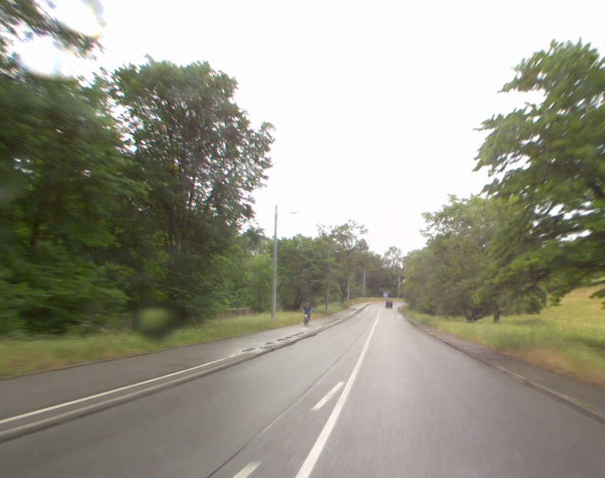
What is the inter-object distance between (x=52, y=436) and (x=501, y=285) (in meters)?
12.8

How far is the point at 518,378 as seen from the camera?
9.64m

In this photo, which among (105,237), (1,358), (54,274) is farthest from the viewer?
(105,237)

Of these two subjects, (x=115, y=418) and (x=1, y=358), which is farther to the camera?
(x=1, y=358)

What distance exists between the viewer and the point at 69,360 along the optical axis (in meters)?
13.3

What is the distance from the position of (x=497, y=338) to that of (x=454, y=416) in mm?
11941

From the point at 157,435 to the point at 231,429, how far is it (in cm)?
88

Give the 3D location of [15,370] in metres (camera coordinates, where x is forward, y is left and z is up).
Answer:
(11.62, 5.79, -2.81)

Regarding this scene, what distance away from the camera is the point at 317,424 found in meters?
6.61

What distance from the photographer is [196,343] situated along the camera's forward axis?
66.5 feet

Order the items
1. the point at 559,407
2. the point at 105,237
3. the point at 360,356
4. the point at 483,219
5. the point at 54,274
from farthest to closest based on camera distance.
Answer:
1. the point at 483,219
2. the point at 105,237
3. the point at 54,274
4. the point at 360,356
5. the point at 559,407

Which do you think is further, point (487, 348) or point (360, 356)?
point (487, 348)

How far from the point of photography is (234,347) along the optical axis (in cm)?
1960

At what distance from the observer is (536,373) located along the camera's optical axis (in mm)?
10070

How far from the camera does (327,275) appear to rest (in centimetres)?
6248

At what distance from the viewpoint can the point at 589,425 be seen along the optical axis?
5.51 meters

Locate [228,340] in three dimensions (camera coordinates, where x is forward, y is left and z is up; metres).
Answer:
(23.16, 3.16, -4.58)

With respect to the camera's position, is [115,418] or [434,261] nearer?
[115,418]

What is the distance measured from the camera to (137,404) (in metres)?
9.10

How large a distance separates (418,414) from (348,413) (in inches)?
42.0

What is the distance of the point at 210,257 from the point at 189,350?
462 inches

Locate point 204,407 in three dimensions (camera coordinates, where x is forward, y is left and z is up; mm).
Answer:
(8450, 1570, -2809)

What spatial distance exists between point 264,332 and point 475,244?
69.3ft
